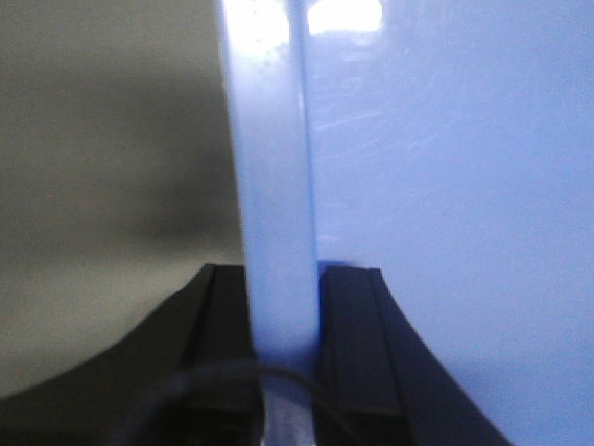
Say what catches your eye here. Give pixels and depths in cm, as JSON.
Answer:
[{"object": "blue tray", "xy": [458, 172], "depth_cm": 15.5}]

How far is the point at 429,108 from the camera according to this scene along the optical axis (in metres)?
0.147

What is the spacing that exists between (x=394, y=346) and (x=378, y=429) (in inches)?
0.71

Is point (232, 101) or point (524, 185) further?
point (524, 185)

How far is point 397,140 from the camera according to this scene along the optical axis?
0.150 m

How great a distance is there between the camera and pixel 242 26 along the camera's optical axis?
0.071 meters

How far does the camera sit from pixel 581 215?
16.5 centimetres

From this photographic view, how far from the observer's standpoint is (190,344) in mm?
82

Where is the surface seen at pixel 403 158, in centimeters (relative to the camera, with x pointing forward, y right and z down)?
(15.3, 3.2, -1.9)

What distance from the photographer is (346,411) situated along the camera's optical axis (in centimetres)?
7.3

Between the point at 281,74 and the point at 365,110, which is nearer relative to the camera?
the point at 281,74

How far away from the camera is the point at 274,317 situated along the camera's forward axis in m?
0.087

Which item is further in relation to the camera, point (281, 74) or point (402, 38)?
point (402, 38)

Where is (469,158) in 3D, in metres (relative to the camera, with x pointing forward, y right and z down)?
(0.155, 0.051, -0.019)

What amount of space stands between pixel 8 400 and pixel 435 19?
0.132 meters

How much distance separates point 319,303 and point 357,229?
0.072 meters

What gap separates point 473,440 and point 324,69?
0.352 feet

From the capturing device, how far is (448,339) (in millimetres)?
173
